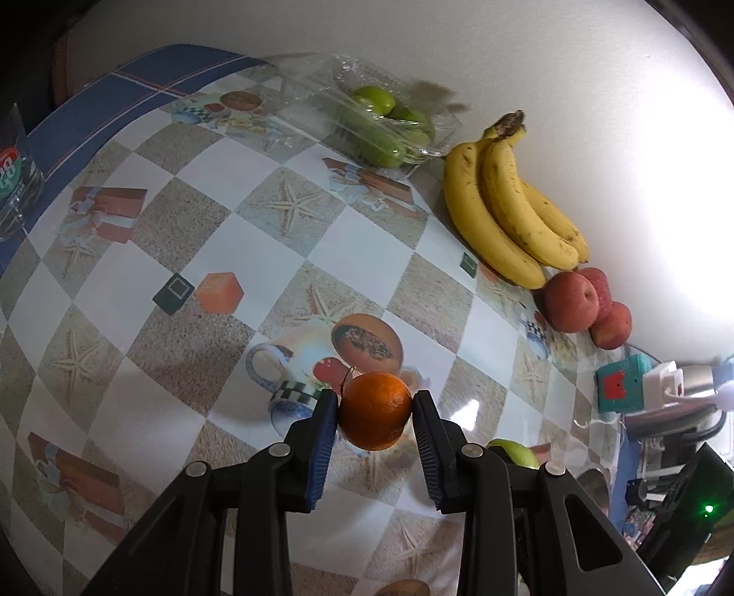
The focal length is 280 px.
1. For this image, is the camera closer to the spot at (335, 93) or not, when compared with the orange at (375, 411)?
no
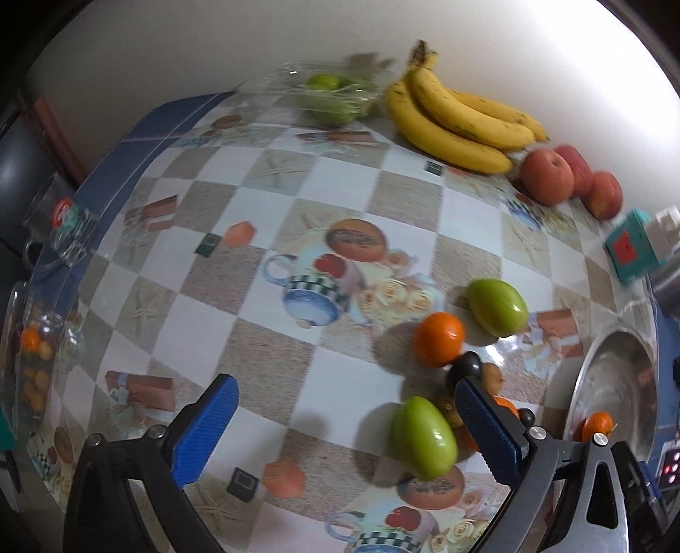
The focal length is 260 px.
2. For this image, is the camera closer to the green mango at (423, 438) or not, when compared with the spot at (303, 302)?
yes
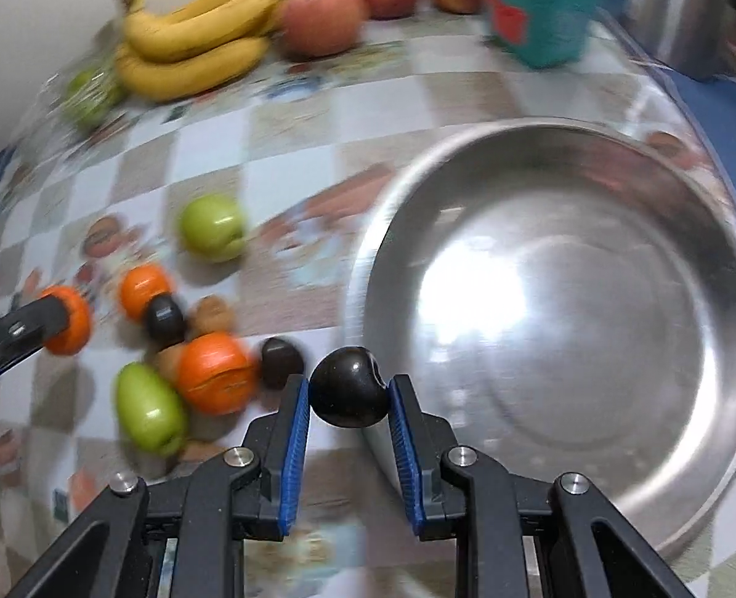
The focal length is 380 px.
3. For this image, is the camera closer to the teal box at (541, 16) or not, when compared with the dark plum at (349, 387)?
no
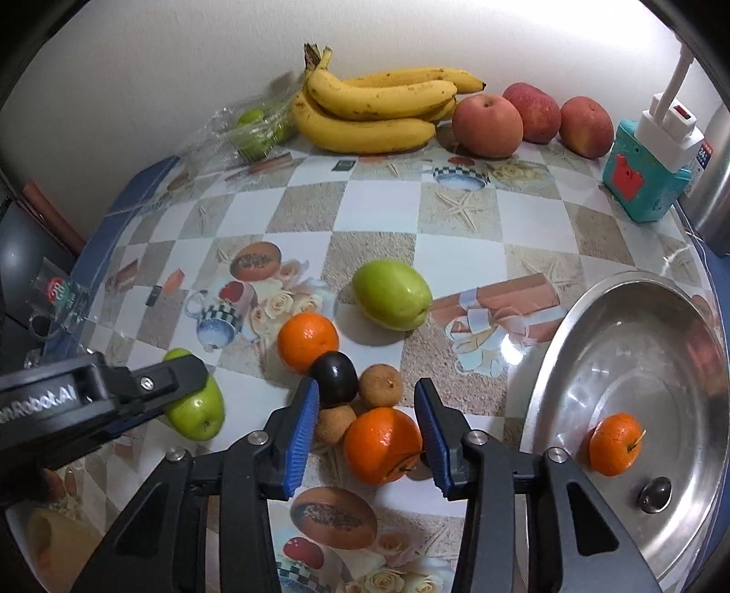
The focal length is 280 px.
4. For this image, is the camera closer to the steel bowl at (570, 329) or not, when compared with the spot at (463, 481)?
no
